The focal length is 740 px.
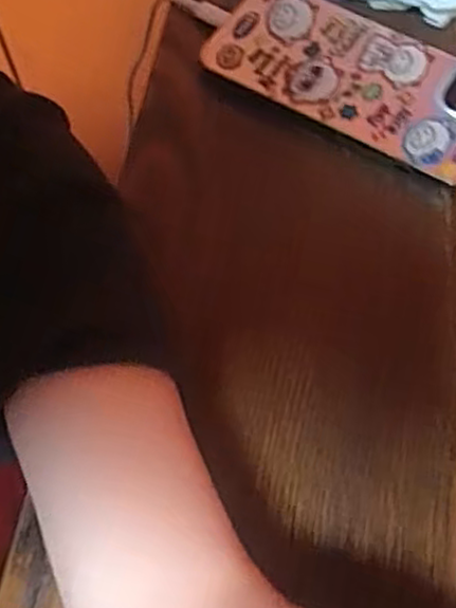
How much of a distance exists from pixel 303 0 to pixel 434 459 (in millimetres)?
235

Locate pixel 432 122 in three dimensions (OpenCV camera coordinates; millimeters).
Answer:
(94, -84, 329)

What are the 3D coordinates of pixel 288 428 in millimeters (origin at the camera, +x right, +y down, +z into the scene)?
(23, 47, 283)

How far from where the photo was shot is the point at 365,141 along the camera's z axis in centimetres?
33.3

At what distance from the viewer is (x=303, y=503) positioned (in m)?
0.272

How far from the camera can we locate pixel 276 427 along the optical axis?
28.3 cm

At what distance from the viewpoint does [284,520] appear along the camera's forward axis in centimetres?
27.1

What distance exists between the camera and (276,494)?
274 millimetres

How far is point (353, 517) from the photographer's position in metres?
0.269

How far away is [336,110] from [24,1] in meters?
0.460

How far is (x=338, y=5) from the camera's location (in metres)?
0.367

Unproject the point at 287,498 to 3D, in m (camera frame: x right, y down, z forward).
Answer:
(0.022, 0.070, 0.273)

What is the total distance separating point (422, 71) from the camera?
343 millimetres

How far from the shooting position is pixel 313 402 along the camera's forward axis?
28.6cm
